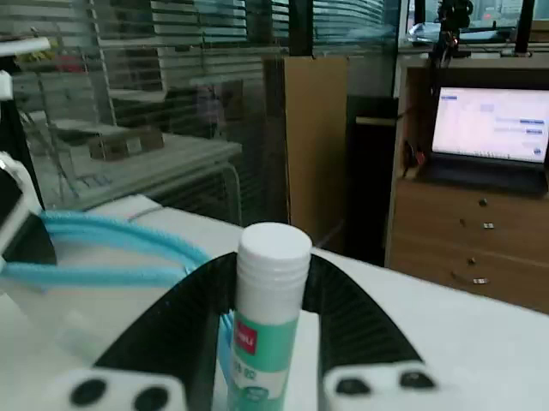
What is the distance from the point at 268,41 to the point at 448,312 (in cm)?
94.2

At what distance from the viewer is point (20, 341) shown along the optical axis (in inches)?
15.85

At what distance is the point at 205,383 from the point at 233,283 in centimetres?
4.3

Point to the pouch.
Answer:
(103,249)

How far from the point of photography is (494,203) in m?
1.120

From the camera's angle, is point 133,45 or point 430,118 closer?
point 133,45

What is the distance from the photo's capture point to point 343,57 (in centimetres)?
143.9

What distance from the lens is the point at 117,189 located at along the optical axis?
0.834 meters

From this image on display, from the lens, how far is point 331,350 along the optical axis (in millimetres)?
88

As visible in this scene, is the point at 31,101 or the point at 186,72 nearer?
the point at 31,101

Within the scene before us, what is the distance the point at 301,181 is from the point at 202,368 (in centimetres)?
128.6

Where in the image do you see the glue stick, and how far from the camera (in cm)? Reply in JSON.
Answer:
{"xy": [267, 325], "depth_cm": 13.0}

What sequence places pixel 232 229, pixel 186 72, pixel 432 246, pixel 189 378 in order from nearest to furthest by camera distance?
pixel 189 378 < pixel 232 229 < pixel 186 72 < pixel 432 246

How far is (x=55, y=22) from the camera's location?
0.672 m

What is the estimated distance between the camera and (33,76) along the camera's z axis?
2.176ft

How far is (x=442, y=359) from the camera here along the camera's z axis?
38.7 cm

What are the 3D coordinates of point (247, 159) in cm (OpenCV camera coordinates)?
(-10.7, -14.1, 117.4)

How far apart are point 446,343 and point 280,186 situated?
0.979 meters

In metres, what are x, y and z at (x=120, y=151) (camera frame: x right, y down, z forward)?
(-0.345, -0.117, 0.827)
